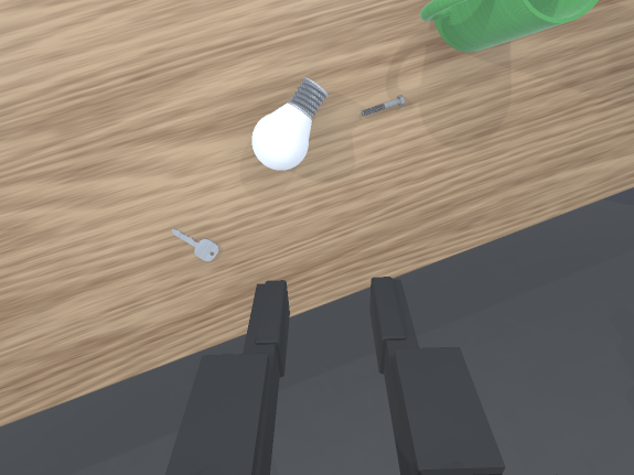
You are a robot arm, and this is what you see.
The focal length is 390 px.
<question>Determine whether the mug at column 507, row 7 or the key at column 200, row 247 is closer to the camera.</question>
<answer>the mug</answer>
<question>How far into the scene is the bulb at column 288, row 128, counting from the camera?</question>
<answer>0.320 metres</answer>
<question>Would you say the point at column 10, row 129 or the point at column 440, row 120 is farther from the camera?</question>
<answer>the point at column 440, row 120</answer>
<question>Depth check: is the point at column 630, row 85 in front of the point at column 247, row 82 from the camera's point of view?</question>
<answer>no</answer>
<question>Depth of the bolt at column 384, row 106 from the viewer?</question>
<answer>0.368 metres</answer>
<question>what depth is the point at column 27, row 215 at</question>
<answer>0.346 metres</answer>
